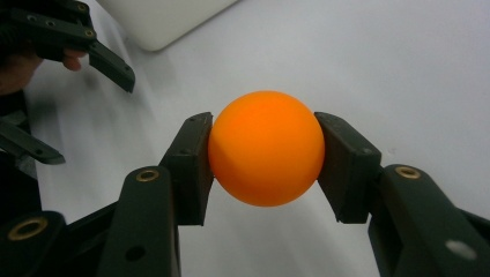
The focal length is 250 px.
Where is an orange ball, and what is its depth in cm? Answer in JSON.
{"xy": [266, 147], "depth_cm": 7.8}
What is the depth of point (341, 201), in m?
0.078
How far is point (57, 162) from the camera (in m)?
0.160
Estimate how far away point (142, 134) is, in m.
0.217
